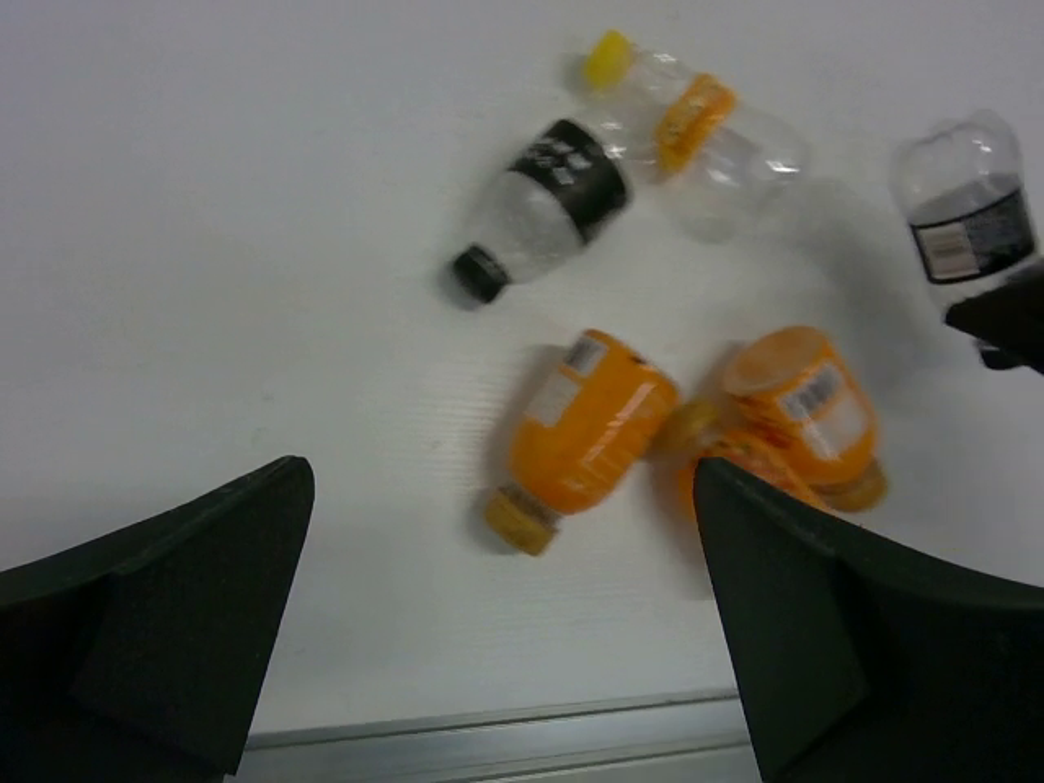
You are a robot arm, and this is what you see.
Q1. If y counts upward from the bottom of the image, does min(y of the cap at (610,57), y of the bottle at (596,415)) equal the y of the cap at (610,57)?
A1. no

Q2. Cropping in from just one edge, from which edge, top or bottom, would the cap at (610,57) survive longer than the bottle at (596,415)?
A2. bottom

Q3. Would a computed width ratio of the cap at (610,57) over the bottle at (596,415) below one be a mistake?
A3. no

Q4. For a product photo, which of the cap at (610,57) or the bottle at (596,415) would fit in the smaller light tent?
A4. the cap

